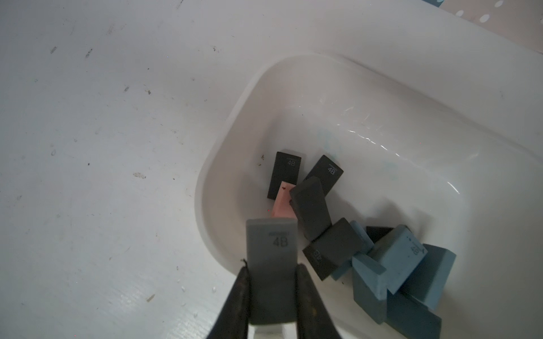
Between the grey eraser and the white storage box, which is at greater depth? the white storage box
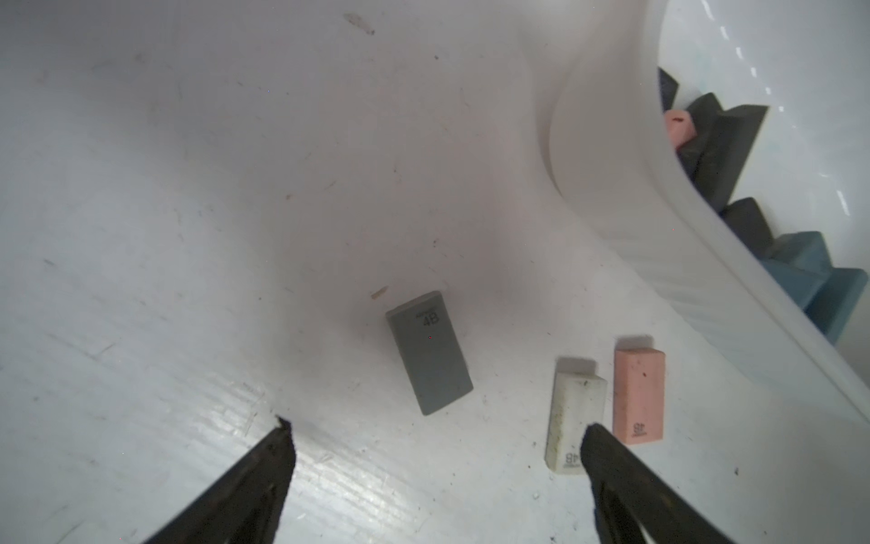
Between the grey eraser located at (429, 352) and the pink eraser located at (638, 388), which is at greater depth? the pink eraser
